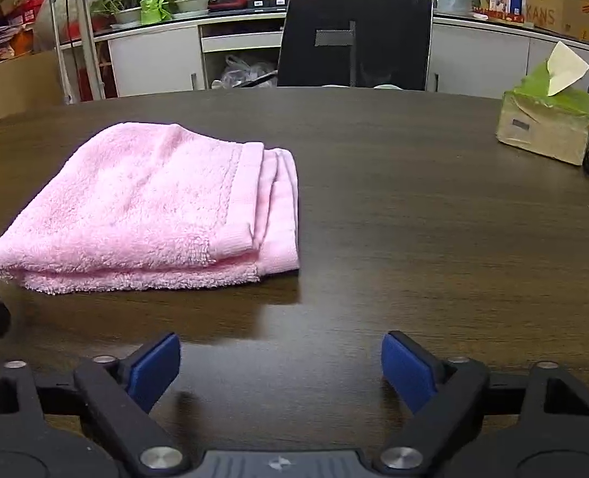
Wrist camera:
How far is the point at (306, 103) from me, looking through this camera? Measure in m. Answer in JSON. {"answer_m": 0.460}
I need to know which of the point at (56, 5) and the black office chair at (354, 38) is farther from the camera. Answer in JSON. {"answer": "point at (56, 5)"}
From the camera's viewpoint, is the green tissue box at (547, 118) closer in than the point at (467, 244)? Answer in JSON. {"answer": false}
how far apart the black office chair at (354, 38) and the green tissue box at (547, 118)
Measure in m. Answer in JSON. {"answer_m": 0.786}
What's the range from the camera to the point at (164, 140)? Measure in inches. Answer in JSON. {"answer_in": 11.7}
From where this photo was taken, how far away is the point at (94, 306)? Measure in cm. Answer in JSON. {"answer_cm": 19.0}
